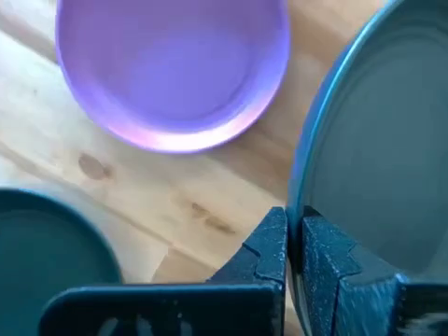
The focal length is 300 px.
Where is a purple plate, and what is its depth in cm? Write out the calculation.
Position in the image: (174, 64)
Opposite edges: (65, 76), (282, 76)
Apparent size = 282 − 65 = 217 px
True size ≈ 18.4 cm
Distance = focal length × true size / apparent size = 300 × 18.4 / 217 = 25.4 cm
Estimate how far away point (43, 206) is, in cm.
26.6
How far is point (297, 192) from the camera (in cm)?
10.0
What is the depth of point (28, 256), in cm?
27.6
